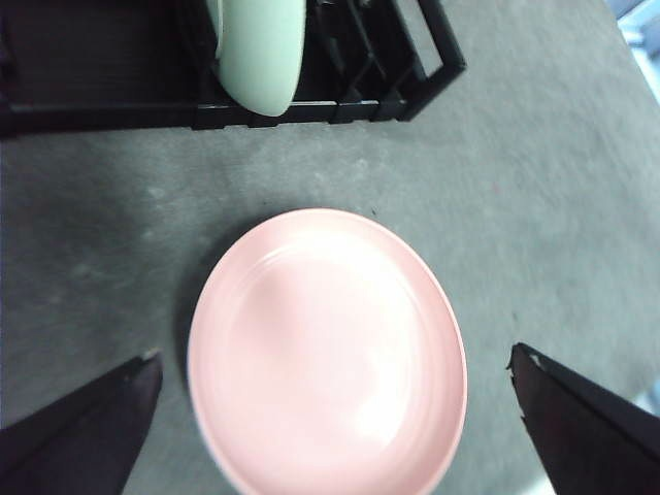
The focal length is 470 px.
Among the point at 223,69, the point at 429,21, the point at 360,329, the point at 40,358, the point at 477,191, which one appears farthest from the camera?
the point at 477,191

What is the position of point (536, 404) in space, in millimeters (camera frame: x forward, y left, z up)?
(108, -45, -36)

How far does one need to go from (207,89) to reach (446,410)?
278 mm

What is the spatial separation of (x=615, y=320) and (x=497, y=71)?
310 millimetres

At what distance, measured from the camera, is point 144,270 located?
29.1cm

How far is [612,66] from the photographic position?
28.05 inches

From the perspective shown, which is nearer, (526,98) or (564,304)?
(564,304)

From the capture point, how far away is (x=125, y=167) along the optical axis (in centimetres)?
30.6

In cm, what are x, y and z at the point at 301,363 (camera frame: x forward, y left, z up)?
(31.4, 2.4, -7.8)

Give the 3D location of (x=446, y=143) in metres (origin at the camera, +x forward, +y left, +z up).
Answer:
(0.468, -0.108, 0.104)

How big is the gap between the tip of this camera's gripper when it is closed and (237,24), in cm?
18.4

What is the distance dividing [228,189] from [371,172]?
0.132 metres

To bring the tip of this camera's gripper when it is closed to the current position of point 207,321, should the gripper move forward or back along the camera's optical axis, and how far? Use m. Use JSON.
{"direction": "forward", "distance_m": 0.161}

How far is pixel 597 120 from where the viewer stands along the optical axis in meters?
0.635

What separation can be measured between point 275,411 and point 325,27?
307 mm

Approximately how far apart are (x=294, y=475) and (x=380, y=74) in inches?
12.60

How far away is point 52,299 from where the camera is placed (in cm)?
26.2

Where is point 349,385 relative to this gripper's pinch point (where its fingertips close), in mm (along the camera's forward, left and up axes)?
(201, -7, -66)

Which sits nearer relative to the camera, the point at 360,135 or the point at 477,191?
the point at 360,135

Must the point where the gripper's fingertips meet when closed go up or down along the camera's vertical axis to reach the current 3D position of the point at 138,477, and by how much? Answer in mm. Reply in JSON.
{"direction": "down", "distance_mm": 95}

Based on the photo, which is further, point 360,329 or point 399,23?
point 399,23

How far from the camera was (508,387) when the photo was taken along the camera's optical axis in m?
0.402

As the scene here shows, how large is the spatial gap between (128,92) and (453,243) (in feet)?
0.945

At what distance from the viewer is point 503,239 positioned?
461 mm

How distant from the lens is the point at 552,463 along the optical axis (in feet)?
0.339

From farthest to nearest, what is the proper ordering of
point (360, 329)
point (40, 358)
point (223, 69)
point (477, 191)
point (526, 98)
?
1. point (526, 98)
2. point (477, 191)
3. point (360, 329)
4. point (223, 69)
5. point (40, 358)

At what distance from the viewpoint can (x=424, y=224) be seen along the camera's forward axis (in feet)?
1.374
